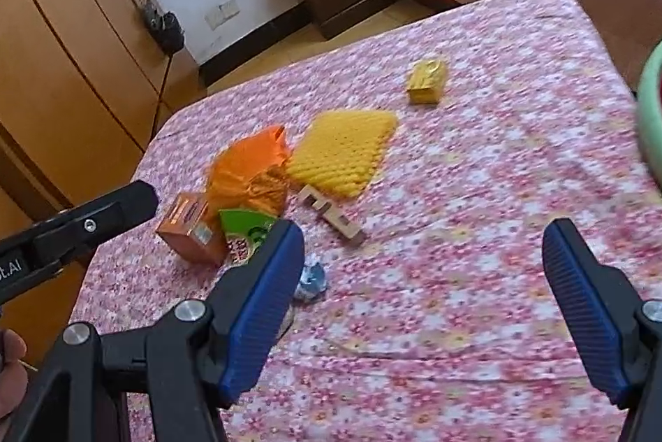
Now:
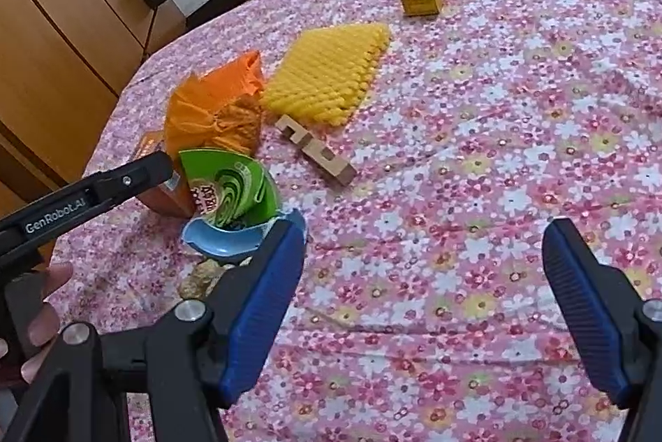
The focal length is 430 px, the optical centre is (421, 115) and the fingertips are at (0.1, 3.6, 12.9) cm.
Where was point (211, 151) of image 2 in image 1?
[245, 211]
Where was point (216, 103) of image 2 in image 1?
[249, 171]
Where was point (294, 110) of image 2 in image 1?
[316, 182]
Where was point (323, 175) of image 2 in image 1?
[340, 237]
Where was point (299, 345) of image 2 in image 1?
[318, 367]
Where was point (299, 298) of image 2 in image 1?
[319, 331]
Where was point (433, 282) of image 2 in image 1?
[424, 322]
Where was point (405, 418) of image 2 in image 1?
[399, 421]
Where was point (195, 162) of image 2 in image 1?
[232, 220]
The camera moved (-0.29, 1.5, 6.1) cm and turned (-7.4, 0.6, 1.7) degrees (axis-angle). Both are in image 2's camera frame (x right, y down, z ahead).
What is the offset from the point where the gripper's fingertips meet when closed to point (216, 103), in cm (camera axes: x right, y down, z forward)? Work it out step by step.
Match in image 1: (249, 171)
Lens distortion: too large to triangulate
Depth by eye ~ 27.3 cm
Right of the camera ~ -14.2 cm
Down from the camera ~ -0.9 cm
Offset = (right, down, depth) - fingertips = (-14.2, -0.9, 27.3) - (0.1, 3.6, 12.9) = (-14.3, -4.5, 14.4) cm
If I closed now, would that point be between the fingertips? no
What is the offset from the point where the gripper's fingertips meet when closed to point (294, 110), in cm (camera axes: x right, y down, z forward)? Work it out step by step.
Match in image 1: (316, 182)
Lens distortion: small
Corrected for the turn = (316, 182) rotated by (7.4, -0.6, -1.7) degrees = (314, 129)
Shift in x = 314 - 294 = 20 px
Pixels from centre = 314 - 421 = -107 px
Depth = (focal length * move right - pixels from centre * move ahead) / shift = (430 * (-0.29) - (-107) * 6.1) / 20 = (-124.7 - (-652.7)) / 20 = 528 / 20 = 26.4 cm
Right of the camera ~ -8.1 cm
Down from the camera ~ -0.3 cm
Offset = (right, down, depth) - fingertips = (-8.1, -0.3, 26.4) - (0.1, 3.6, 12.9) = (-8.2, -3.9, 13.5) cm
If I closed now, would that point be between the fingertips? no
